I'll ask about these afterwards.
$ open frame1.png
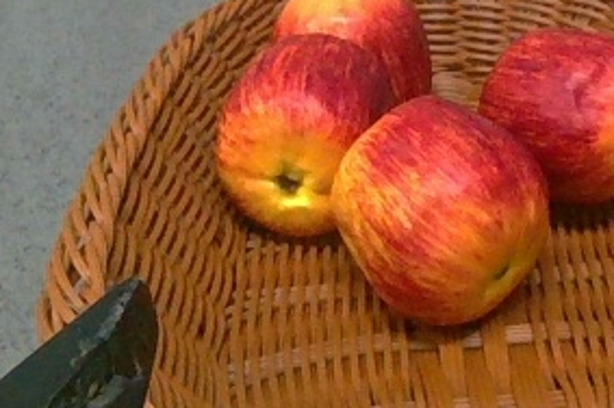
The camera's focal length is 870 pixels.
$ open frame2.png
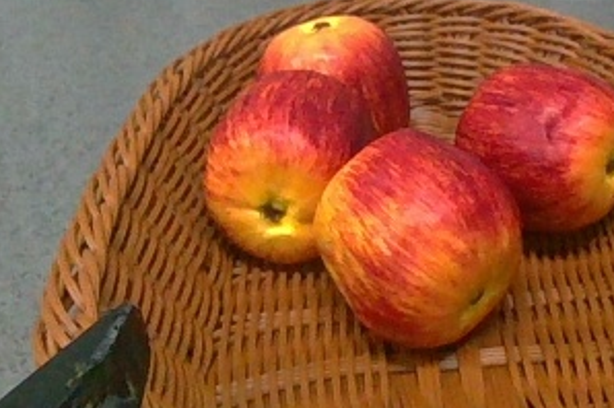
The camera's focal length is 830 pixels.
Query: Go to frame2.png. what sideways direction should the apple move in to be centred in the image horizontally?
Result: left
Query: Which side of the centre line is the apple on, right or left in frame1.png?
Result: right
